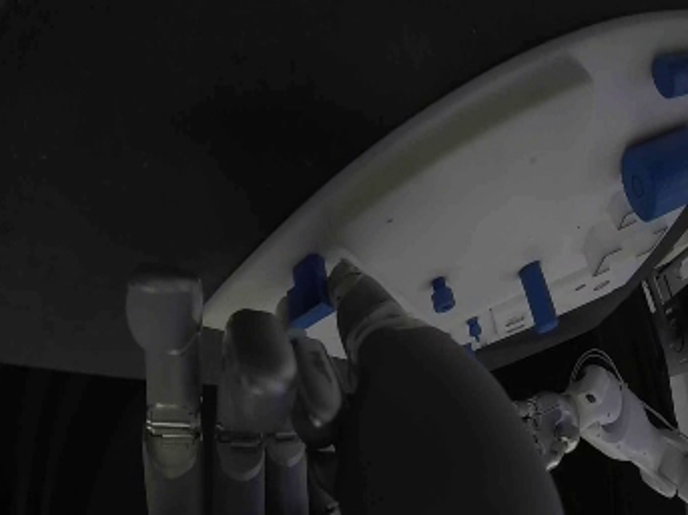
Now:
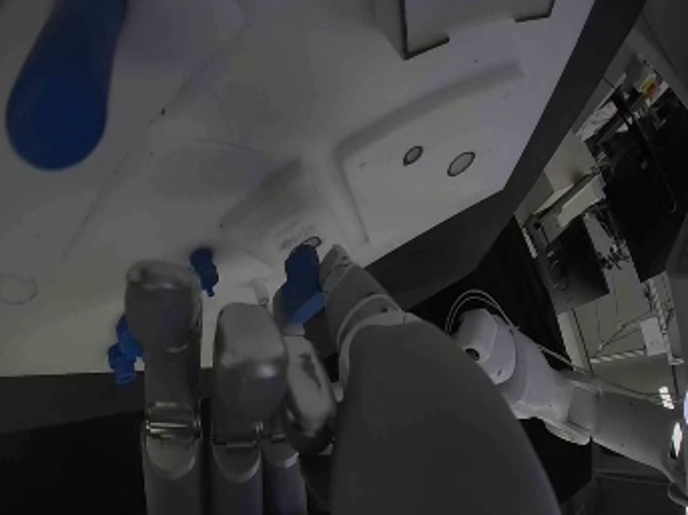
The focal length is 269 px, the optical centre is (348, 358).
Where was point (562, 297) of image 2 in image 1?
[676, 359]
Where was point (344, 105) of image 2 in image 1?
[559, 275]
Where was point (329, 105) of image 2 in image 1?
[554, 275]
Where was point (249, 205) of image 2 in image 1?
[508, 306]
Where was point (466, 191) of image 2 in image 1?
[600, 293]
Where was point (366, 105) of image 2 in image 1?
[566, 273]
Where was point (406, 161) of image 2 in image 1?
[575, 290]
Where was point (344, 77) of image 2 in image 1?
[563, 268]
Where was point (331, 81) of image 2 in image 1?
[559, 270]
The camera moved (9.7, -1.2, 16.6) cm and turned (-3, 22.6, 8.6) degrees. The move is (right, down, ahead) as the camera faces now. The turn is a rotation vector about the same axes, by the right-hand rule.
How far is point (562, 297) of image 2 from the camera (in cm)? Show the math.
In image 1: (676, 359)
Lens distortion: too large to triangulate
Depth by eye: about 116.3 cm
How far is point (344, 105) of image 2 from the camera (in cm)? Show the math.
In image 1: (559, 275)
Lens distortion: too large to triangulate
Depth by eye: about 9.6 cm
